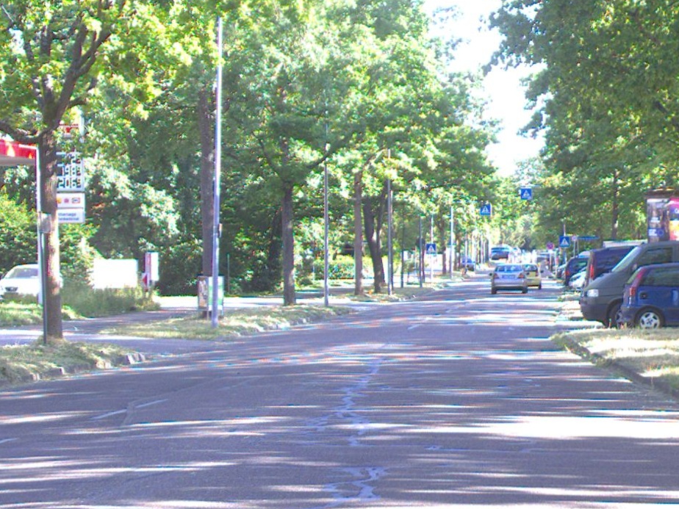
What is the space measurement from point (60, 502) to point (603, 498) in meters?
3.43

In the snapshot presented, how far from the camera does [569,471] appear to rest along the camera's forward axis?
18.0 metres

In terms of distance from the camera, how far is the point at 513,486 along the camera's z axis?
16.7 m

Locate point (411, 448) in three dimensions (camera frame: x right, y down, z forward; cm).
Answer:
(56, 151, 1974)

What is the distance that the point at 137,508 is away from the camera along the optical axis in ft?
50.5

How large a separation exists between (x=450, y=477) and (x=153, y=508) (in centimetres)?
270

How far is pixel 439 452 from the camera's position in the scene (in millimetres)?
19514

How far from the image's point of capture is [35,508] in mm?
15565

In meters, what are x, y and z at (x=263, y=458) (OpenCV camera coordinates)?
(-0.57, 1.53, 19.02)

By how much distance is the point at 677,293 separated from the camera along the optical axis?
5032 cm

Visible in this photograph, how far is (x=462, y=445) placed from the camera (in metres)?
20.4

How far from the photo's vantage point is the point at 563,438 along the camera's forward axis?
69.6 feet

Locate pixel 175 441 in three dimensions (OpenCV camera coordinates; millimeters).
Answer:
(-1346, 1532, 20856)

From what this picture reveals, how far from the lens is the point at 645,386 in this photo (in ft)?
96.4

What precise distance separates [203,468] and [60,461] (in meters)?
1.59

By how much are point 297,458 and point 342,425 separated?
142 inches
